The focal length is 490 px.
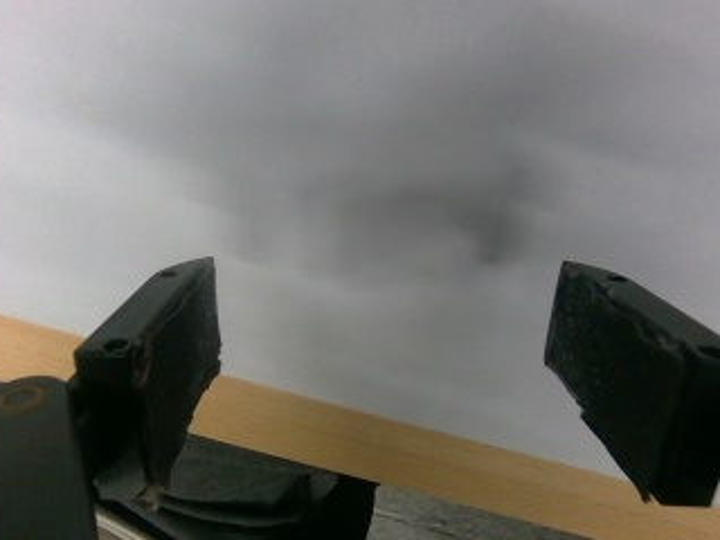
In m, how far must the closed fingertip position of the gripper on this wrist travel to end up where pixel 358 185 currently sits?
0.03

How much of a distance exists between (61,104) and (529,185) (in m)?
0.12

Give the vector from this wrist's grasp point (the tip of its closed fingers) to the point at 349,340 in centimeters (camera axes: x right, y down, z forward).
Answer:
(-0.6, 1.4, 3.0)

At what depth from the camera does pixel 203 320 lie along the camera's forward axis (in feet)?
0.29

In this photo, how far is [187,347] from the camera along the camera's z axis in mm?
82

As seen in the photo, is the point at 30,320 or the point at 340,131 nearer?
the point at 340,131

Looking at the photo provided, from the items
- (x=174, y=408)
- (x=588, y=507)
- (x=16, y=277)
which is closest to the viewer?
(x=174, y=408)

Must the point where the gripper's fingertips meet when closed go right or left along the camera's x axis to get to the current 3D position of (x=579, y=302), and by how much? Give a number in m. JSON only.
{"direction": "right", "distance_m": 0.037}

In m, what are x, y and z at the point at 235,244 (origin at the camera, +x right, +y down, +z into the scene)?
(-0.034, -0.007, 0.131)

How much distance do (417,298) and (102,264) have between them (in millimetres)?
89

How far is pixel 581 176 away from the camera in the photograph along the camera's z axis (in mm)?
122

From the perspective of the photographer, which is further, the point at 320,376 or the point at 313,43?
the point at 320,376

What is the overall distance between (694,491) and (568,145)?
77mm

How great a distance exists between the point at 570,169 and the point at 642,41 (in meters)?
0.03

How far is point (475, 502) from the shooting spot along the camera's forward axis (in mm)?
178

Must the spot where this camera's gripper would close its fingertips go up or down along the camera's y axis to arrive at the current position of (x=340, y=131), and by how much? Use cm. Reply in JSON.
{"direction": "up", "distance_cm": 4.0}

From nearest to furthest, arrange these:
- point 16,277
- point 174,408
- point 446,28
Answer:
point 174,408
point 446,28
point 16,277

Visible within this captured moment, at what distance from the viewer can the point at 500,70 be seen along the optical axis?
11.2 cm

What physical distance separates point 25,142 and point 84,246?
3.0cm

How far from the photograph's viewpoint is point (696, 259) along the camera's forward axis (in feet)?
0.43

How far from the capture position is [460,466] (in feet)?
0.56

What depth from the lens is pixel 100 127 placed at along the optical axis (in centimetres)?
11.9

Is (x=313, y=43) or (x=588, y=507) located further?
(x=588, y=507)

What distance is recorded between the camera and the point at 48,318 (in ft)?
0.47

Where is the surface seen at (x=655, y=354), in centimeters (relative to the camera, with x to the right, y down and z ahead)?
(4.2, 1.2, 7.2)

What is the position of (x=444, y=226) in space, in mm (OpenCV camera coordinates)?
(22, -11, 128)
